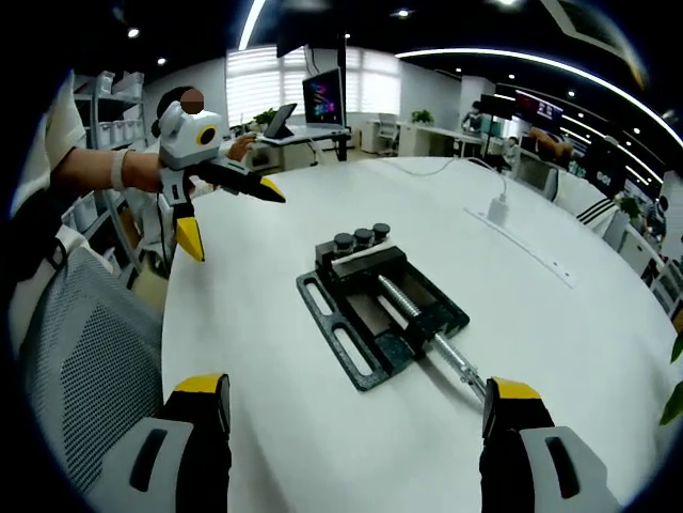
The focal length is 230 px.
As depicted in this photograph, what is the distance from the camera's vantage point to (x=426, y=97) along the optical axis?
12.597 feet

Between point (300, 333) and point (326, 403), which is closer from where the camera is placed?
point (326, 403)

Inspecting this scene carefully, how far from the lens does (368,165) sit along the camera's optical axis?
68.6 centimetres

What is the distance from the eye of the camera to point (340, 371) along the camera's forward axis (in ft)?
0.59

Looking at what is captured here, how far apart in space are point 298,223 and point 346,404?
0.29 metres

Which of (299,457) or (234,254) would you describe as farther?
(234,254)

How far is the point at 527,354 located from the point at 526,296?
3.93 inches

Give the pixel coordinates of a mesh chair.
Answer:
(85,353)

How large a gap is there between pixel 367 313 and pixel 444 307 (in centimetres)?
9.0

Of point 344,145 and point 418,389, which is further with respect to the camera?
point 344,145

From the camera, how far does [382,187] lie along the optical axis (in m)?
0.51

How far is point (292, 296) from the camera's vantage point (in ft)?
0.80

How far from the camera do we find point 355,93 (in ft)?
11.51

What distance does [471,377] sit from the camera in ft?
0.45

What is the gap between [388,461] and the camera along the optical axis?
11.9 cm

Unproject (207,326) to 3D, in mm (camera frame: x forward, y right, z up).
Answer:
(205, -156, -59)

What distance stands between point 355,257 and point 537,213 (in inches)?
24.85

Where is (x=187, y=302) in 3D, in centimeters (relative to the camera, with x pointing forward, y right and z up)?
(22.7, -20.6, -3.9)
